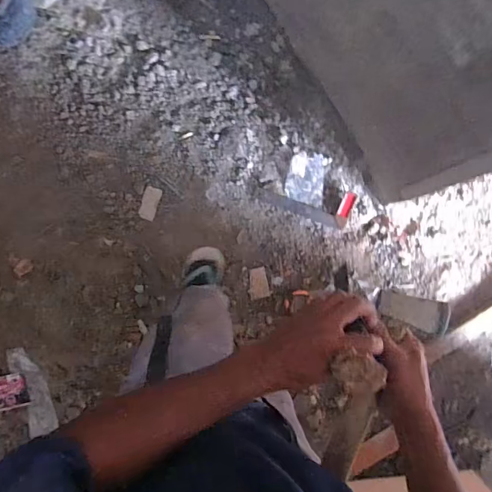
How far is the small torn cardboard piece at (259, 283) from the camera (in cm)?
145.0
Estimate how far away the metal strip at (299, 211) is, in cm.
140.5
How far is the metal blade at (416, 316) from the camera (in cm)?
54.1
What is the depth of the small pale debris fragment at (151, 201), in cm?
137.4
